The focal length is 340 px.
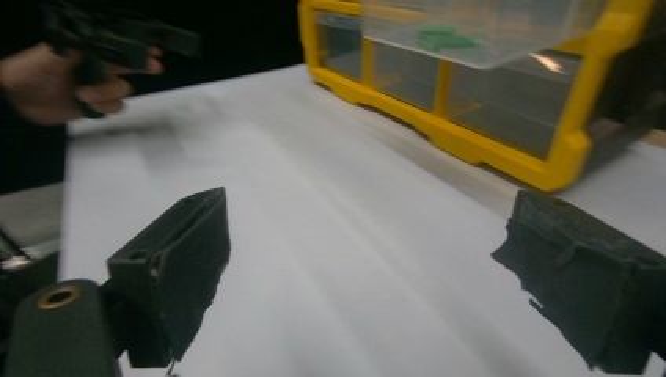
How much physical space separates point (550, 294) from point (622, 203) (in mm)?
256

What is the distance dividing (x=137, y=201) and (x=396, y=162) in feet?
0.787

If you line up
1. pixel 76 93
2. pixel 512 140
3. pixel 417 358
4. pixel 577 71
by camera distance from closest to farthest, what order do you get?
1. pixel 417 358
2. pixel 577 71
3. pixel 512 140
4. pixel 76 93

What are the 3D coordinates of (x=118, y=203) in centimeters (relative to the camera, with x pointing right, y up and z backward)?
(-19.0, -1.4, -30.2)

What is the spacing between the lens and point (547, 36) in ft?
0.629

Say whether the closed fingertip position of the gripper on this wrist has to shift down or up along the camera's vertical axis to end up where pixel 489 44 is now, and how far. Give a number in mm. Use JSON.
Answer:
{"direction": "up", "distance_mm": 80}

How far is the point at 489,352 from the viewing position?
17.3cm

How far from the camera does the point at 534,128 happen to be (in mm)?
267

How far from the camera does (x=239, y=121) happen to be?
1.416 feet

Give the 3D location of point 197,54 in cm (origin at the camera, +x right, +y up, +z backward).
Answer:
(-15.3, 15.1, -38.5)

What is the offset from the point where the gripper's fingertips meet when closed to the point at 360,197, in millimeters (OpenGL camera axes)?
(15, -1, -175)

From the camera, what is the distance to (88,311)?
0.188ft

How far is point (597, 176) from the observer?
29.2cm

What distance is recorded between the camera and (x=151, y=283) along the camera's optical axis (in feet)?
0.210

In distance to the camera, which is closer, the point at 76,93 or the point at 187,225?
the point at 187,225

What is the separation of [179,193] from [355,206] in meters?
0.160

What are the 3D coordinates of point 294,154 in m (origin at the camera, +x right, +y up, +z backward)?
(-0.039, 0.034, -0.353)

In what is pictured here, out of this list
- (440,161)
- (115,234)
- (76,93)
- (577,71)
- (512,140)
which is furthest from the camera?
(76,93)

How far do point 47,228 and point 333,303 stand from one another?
144.5 cm

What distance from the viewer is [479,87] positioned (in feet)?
0.976

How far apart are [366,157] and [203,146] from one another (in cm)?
18.4

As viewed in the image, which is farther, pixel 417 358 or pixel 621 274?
pixel 417 358

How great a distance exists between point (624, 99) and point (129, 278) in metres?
0.336

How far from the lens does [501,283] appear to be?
0.207 meters

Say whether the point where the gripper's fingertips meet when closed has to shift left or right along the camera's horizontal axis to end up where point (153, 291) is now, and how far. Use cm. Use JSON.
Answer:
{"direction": "left", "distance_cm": 4.3}

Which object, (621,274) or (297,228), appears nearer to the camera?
(621,274)

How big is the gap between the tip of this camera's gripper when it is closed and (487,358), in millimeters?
120
